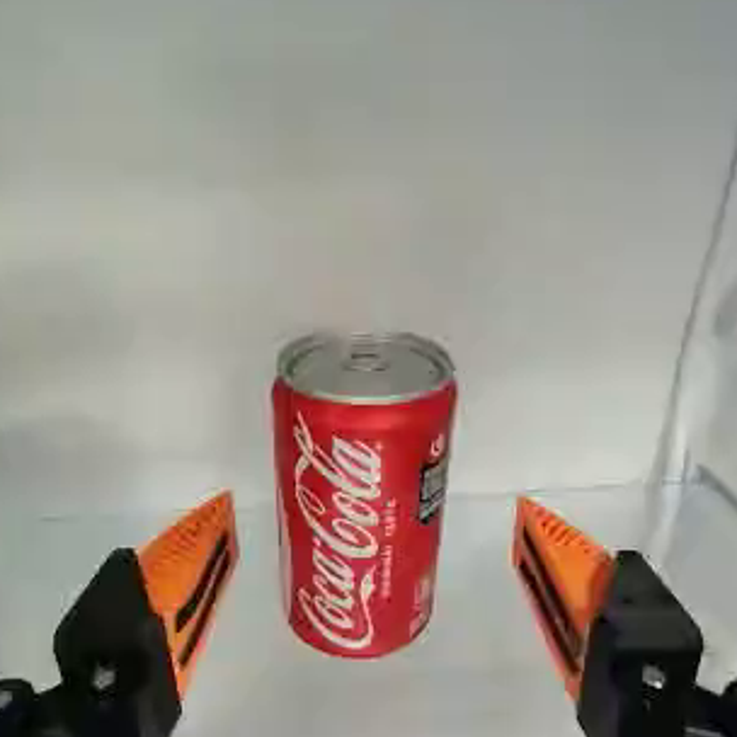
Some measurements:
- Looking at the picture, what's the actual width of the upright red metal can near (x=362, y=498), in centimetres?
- It's about 5.3 centimetres across.
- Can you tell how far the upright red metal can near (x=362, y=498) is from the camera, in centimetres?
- 16.9 centimetres or so.
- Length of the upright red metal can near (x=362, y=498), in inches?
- About 4.3 inches.
